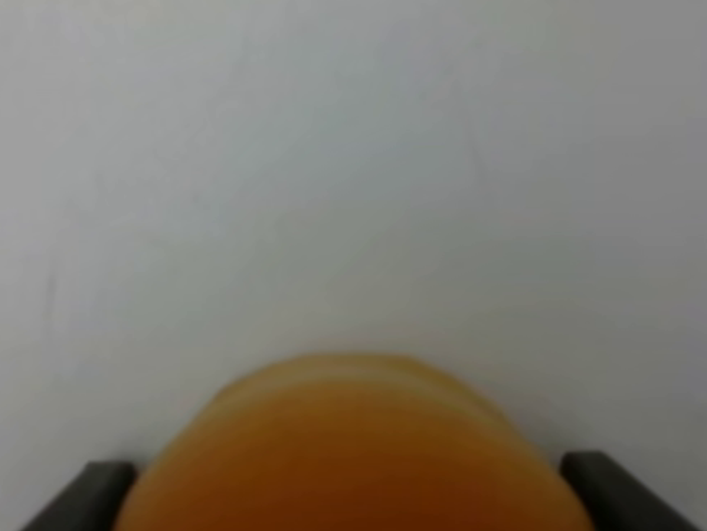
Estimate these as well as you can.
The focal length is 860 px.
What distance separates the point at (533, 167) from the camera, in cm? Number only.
11.3

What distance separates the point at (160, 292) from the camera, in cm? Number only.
11.7

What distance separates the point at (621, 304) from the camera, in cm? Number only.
11.7

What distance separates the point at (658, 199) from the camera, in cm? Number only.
11.4

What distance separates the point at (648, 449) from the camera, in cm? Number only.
12.4

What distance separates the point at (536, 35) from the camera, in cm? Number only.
11.1

